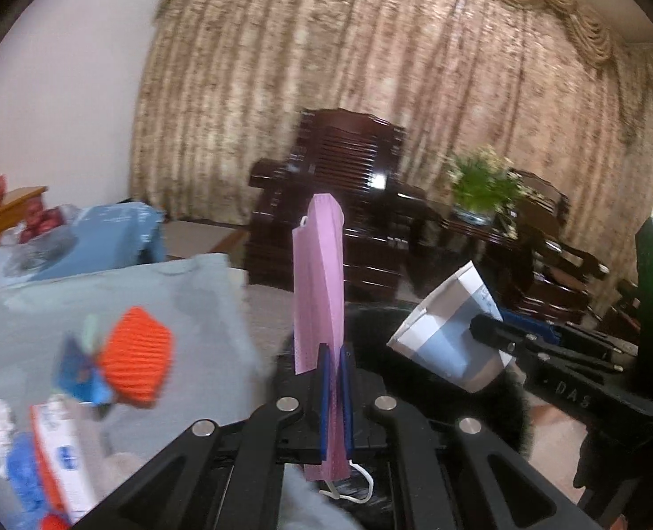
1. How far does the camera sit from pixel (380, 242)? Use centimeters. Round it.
Approx. 124 cm
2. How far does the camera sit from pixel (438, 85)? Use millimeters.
Approx. 1513 mm
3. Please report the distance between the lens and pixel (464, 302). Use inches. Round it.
Approx. 7 in
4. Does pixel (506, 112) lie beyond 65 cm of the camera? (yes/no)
Yes
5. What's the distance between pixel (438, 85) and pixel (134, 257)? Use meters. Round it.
Approx. 2.04 m
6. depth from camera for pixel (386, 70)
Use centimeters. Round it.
Approx. 153 cm
